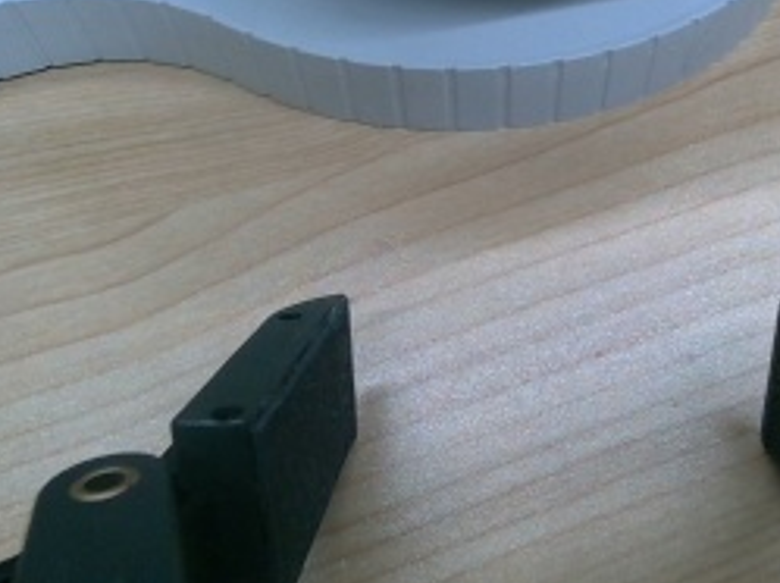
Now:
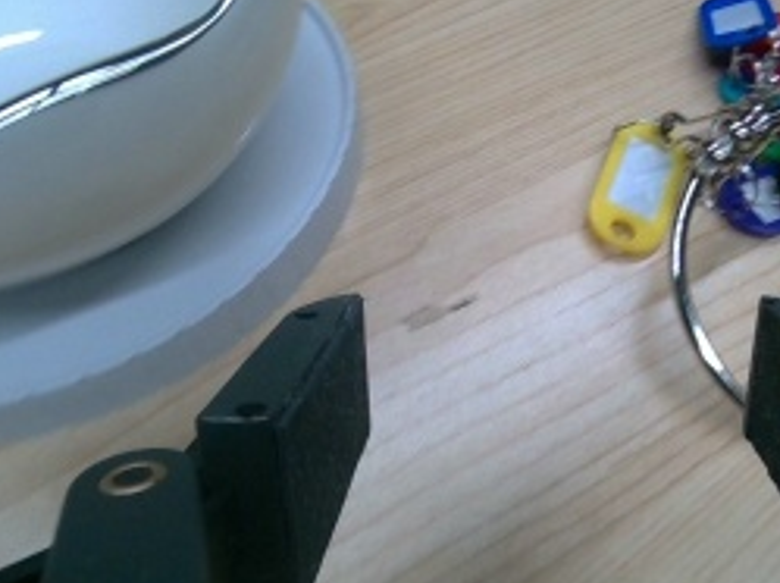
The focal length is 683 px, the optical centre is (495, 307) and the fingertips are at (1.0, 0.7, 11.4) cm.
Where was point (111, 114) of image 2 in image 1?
out of view
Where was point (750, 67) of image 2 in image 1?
out of view
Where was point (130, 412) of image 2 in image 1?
[537, 134]
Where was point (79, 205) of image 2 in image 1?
out of view
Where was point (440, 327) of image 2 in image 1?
out of view
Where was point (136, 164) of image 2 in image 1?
out of view
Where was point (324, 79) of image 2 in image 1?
out of view
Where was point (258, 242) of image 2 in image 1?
out of view
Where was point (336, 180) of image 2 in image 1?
out of view
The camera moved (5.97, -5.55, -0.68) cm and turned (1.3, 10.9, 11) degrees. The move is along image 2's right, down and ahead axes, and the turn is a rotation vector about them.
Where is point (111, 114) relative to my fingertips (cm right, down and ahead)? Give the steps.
In image 1: out of view, so can't triangulate
Estimated depth ≈ 10.0 cm
Right of the camera = (x − centre x) × depth / focal length = (111 − 495) × 10.0 / 683 = -5.6 cm
Down from the camera = (y − centre y) × depth / focal length = (114 − 307) × 10.0 / 683 = -2.8 cm
From the fingertips = (right, down, depth) − fingertips = (-5.6, -2.8, 10.0) − (1.0, 0.7, 11.4) = (-6.6, -3.5, -1.4) cm
Between the fingers? no
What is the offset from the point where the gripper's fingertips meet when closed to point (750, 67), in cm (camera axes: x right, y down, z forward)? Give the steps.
In image 1: out of view, so can't triangulate
Estimated depth ≈ 20.1 cm
Right of the camera = (x − centre x) × depth / focal length = (750 − 495) × 20.1 / 683 = 7.5 cm
Down from the camera = (y − centre y) × depth / focal length = (67 − 307) × 20.1 / 683 = -7.1 cm
From the fingertips = (right, down, depth) − fingertips = (7.5, -7.1, 20.1) − (1.0, 0.7, 11.4) = (6.5, -7.8, 8.7) cm
Between the fingers? no
